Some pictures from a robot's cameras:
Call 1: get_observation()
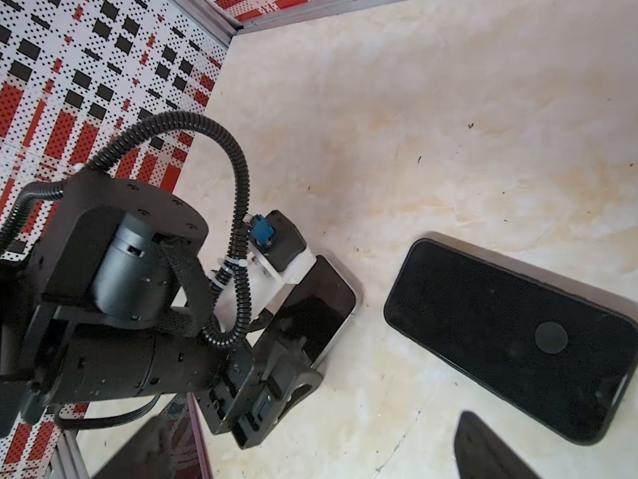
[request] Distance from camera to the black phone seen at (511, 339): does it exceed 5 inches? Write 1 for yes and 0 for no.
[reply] 1
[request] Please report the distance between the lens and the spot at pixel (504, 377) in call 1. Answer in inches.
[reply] Somewhere near 9.1 inches.
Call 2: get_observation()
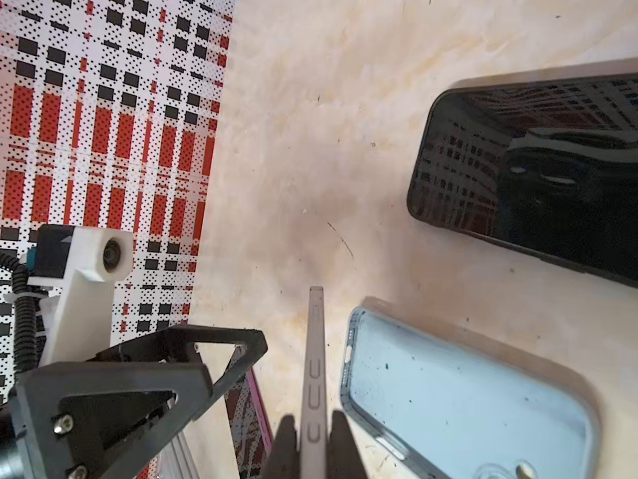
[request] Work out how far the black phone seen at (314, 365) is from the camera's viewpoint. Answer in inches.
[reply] Depth: 5.0 inches.
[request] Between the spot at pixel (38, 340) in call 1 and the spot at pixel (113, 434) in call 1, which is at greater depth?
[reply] It would be the spot at pixel (113, 434) in call 1.
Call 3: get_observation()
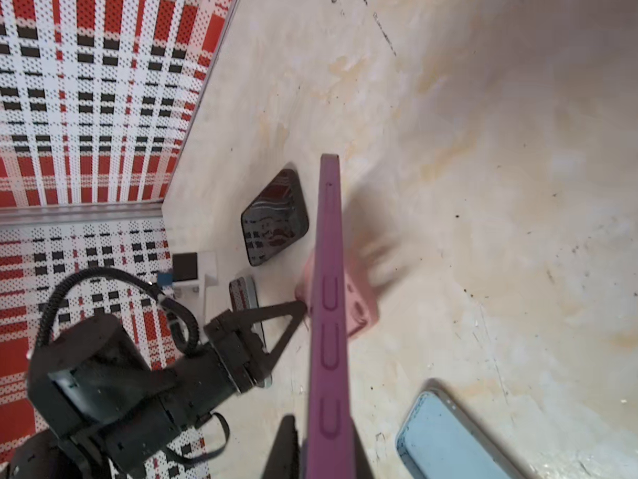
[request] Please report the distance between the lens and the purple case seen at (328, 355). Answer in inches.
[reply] About 2.8 inches.
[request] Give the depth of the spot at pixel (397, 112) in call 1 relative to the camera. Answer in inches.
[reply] It's about 13.8 inches away.
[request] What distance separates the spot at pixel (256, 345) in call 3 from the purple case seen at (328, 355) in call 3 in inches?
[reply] About 11.1 inches apart.
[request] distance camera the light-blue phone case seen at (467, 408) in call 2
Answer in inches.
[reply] It's about 7.6 inches away.
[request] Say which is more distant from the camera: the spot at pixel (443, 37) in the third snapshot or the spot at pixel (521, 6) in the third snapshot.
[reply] I'd go with the spot at pixel (443, 37) in the third snapshot.
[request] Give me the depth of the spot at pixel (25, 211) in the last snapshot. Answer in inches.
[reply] It's 30.6 inches away.
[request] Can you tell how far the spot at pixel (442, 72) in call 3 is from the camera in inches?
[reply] 9.2 inches, roughly.
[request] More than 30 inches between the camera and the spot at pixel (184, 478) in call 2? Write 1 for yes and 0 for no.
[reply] 0
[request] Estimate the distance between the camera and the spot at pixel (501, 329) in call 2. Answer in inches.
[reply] About 7.1 inches.
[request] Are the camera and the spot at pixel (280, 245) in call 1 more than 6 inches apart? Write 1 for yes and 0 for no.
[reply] 1
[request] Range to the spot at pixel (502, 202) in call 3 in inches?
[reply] Its depth is about 8.4 inches.
